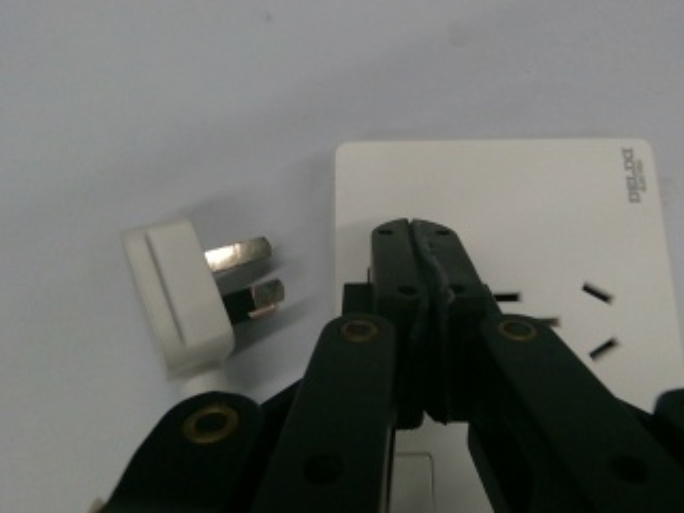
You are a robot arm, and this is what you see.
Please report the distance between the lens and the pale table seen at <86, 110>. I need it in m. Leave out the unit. 0.157
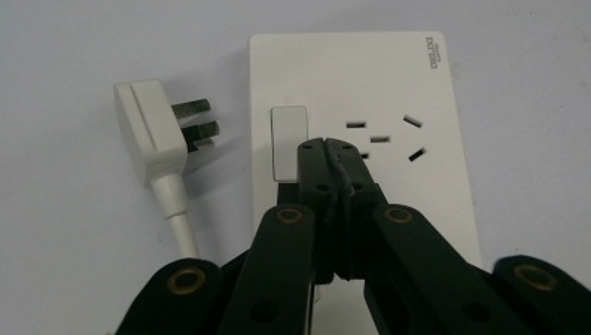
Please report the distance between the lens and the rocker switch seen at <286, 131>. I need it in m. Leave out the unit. 0.126
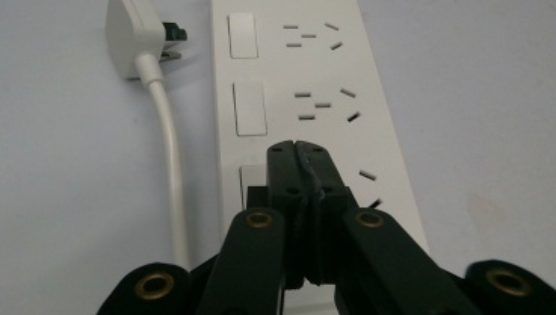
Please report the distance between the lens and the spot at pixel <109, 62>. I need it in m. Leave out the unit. 0.184
